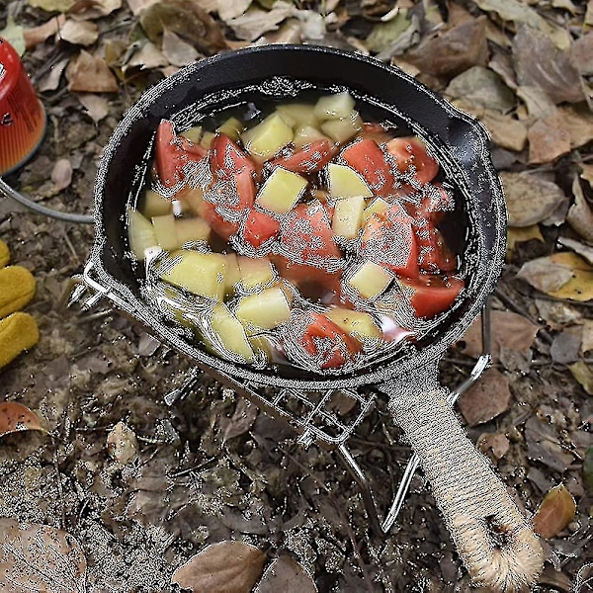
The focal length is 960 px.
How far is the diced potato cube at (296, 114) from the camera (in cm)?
67.0
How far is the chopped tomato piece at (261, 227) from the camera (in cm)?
62.1
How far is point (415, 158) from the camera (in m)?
0.65
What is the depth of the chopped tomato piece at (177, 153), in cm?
63.3
